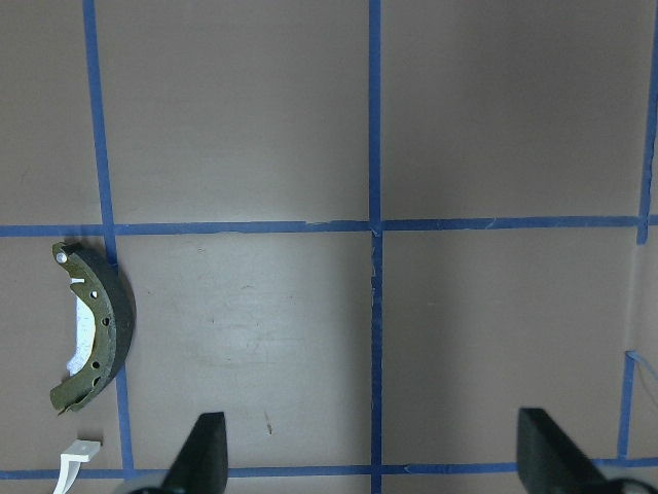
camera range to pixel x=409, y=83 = 40.9 cm.
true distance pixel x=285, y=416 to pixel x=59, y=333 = 22.4 cm.
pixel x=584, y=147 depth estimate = 41.9 cm.
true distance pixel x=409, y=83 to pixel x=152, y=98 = 22.1 cm.
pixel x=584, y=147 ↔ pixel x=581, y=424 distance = 26.2 cm.
